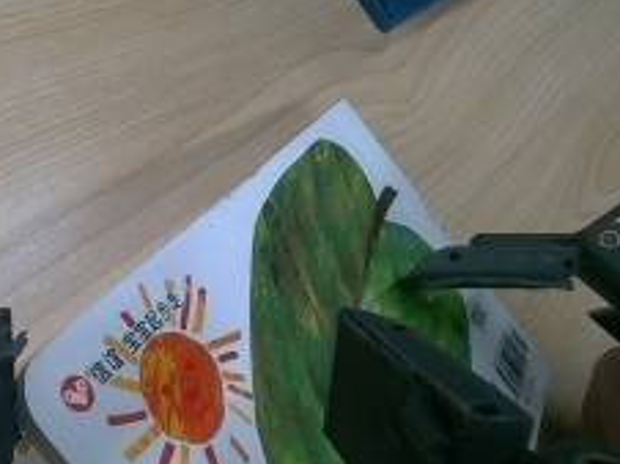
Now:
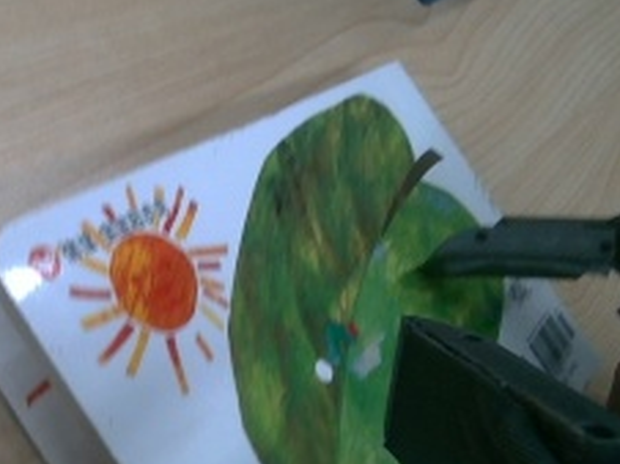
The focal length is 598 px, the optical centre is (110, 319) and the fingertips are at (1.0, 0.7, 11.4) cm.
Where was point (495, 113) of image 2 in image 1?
[452, 138]
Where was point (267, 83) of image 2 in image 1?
[224, 121]
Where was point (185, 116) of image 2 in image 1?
[144, 160]
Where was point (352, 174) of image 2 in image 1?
[329, 226]
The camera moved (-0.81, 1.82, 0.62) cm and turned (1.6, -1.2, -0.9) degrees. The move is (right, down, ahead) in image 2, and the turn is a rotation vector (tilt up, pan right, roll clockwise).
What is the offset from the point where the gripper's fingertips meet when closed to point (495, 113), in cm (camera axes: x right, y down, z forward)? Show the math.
In image 1: (452, 138)
Lens distortion: small
Without the rotation = (452, 138) rotated by (-1.6, 1.2, 0.9) degrees = (469, 159)
Disparity in y = 159 - 113 = 46 px
Pixels from centre = 159 - 319 = -160 px
Depth = (focal length * move down - pixels from centre * move ahead) / disparity = (598 * 1.82 - (-160) * 0.62) / 46 = (1088.36 - (-99.2)) / 46 = 1187.56 / 46 = 25.8 cm
Right of the camera ~ 16.8 cm
Down from the camera ~ -9.0 cm
From the fingertips = (right, down, depth) - fingertips = (16.8, -9.0, 25.8) - (1.0, 0.7, 11.4) = (15.8, -9.7, 14.4) cm
Between the fingers? no
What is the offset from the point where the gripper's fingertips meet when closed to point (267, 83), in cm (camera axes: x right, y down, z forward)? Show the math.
In image 1: (224, 121)
Lens distortion: small
Without the rotation = (224, 121) rotated by (-1.6, 1.2, 0.9) degrees = (239, 140)
Disparity in y = 140 - 83 = 57 px
Pixels from centre = 140 - 319 = -179 px
Depth = (focal length * move down - pixels from centre * move ahead) / disparity = (598 * 1.82 - (-179) * 0.62) / 57 = (1088.36 - (-110.98)) / 57 = 1199.34 / 57 = 21.0 cm
Right of the camera = (x - centre x) * depth / focal length = (267 - 110) * 21.0 / 598 = 5.5 cm
Down from the camera = (y - centre y) * depth / focal length = (83 - 319) * 21.0 / 598 = -8.3 cm
From the fingertips = (right, down, depth) - fingertips = (5.5, -8.3, 21.0) - (1.0, 0.7, 11.4) = (4.5, -9.0, 9.6) cm
Between the fingers? no
